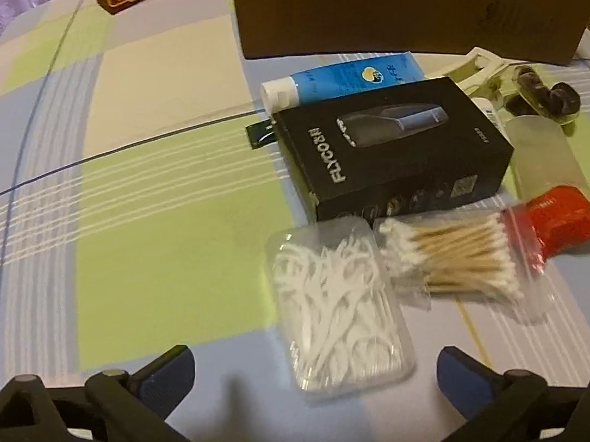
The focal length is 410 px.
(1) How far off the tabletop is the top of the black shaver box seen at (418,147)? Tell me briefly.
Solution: Its top is 4.2 centimeters up.
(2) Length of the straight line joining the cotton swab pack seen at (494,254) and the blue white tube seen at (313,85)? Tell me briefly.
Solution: ~17.8 centimeters
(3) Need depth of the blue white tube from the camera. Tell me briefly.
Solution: Around 28.7 centimeters.
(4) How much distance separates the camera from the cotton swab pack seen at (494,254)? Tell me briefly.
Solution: It's 21.3 centimeters away.
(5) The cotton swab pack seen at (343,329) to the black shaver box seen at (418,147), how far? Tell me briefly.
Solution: Roughly 11.0 centimeters.
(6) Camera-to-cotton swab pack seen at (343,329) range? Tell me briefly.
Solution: Close to 18.7 centimeters.
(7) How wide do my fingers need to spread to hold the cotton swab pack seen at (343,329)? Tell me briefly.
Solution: Roughly 5.6 centimeters.
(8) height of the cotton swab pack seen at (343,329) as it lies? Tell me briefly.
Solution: I'd say 2.7 centimeters.
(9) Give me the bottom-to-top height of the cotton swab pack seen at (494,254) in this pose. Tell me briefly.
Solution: It stands 2.4 centimeters high.
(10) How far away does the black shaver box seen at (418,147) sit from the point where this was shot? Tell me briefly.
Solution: Approximately 21.9 centimeters.
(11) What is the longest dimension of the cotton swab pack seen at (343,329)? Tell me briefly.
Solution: around 8.6 centimeters
